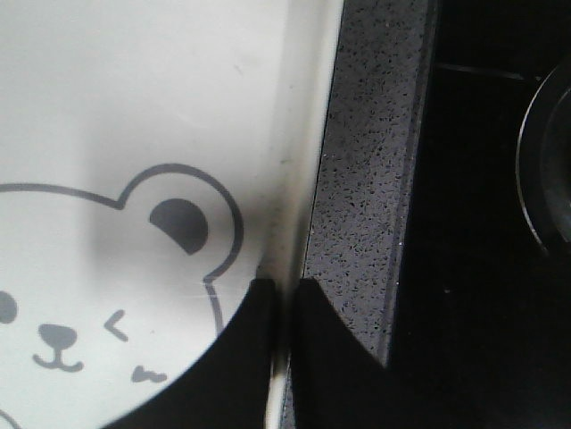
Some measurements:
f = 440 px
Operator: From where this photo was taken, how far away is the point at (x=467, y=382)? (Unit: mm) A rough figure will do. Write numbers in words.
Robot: Two hundred seventy-four millimetres.
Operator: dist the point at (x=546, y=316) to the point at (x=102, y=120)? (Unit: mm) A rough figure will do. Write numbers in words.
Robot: Two hundred seventy-two millimetres.
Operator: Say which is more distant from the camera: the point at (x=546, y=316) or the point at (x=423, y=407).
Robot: The point at (x=546, y=316).
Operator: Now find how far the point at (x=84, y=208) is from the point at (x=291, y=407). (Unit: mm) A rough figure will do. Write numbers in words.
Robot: One hundred ninety-four millimetres.
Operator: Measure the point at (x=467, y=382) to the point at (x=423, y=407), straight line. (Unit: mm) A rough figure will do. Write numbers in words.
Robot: Two hundred forty-three millimetres.
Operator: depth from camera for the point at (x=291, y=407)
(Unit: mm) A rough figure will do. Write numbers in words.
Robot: Two hundred seventy-four millimetres.
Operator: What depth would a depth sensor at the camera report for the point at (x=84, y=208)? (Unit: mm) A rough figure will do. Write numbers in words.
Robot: One hundred forty millimetres.
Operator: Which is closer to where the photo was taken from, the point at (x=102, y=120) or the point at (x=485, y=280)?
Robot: The point at (x=102, y=120).
